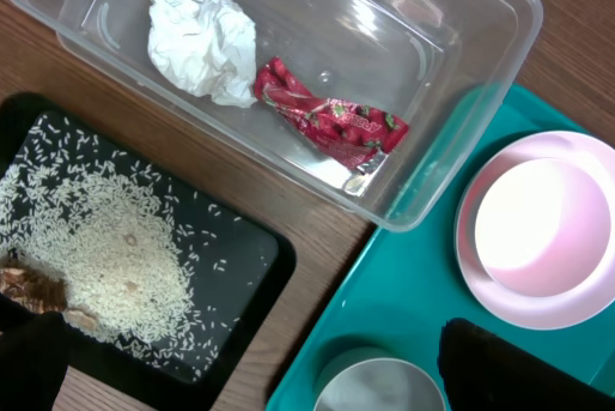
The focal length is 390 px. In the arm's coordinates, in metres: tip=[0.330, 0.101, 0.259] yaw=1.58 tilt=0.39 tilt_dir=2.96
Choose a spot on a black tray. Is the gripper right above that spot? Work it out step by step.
Black tray: at (243, 291)
Going straight down, the gripper lands at: (232, 211)
Error right in the picture ≈ 0.011 m
Error up in the picture ≈ -0.075 m
Picture right, in the arm's axes = (cos(yaw), sin(yaw)) = (cos(1.58), sin(1.58)) = (-0.009, 1.000)
Picture up, in the arm's axes = (-sin(yaw), cos(yaw)) = (-1.000, -0.009)
Move = error right × picture right + error up × picture up = 0.011 × (-0.009, 1.000) + (-0.075) × (-1.000, -0.009) = (0.075, 0.012) m
Target = tip + move = (0.330, 0.101) + (0.075, 0.012) = (0.405, 0.113) m
Length of the move = √(0.075² + 0.012²) = 0.076 m
Lined up (within 0.02 m)? 0.076 ≥ 0.02, so no
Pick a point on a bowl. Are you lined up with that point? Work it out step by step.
Bowl: at (367, 381)
Going straight down, the gripper lands at: (232, 211)
Error right in the picture ≈ 0.132 m
Error up in the picture ≈ -0.164 m
Picture right, in the arm's axes = (cos(yaw), sin(yaw)) = (cos(1.58), sin(1.58)) = (-0.009, 1.000)
Picture up, in the arm's axes = (-sin(yaw), cos(yaw)) = (-1.000, -0.009)
Move = error right × picture right + error up × picture up = 0.132 × (-0.009, 1.000) + (-0.164) × (-1.000, -0.009) = (0.163, 0.133) m
Target = tip + move = (0.330, 0.101) + (0.163, 0.133) = (0.493, 0.234) m
Length of the move = √(0.163² + 0.133²) = 0.210 m
Lined up (within 0.02 m)? 0.210 ≥ 0.02, so no
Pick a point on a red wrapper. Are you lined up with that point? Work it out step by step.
Red wrapper: at (352, 130)
Going straight down, the gripper lands at: (232, 211)
Error right in the picture ≈ 0.093 m
Error up in the picture ≈ 0.071 m
Picture right, in the arm's axes = (cos(yaw), sin(yaw)) = (cos(1.58), sin(1.58)) = (-0.009, 1.000)
Picture up, in the arm's axes = (-sin(yaw), cos(yaw)) = (-1.000, -0.009)
Move = error right × picture right + error up × picture up = 0.093 × (-0.009, 1.000) + 0.071 × (-1.000, -0.009) = (-0.072, 0.092) m
Target = tip + move = (0.330, 0.101) + (-0.072, 0.092) = (0.258, 0.193) m
Length of the move = √((-0.072)² + 0.092²) = 0.117 m
Lined up (within 0.02 m)? 0.117 ≥ 0.02, so no
